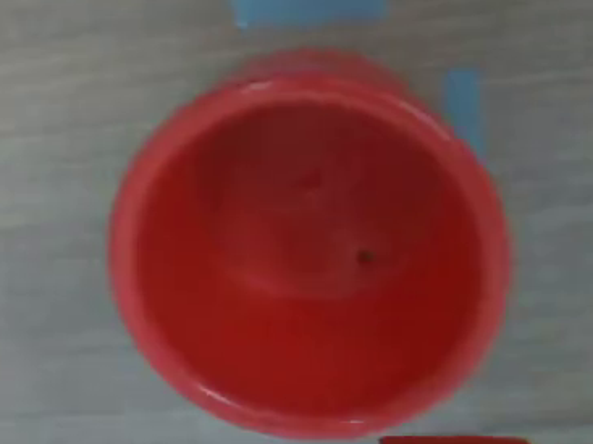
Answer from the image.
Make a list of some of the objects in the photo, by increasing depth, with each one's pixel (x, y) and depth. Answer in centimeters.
blue tape: [461, 87], 29.0 cm
red cup: [304, 247], 30.5 cm

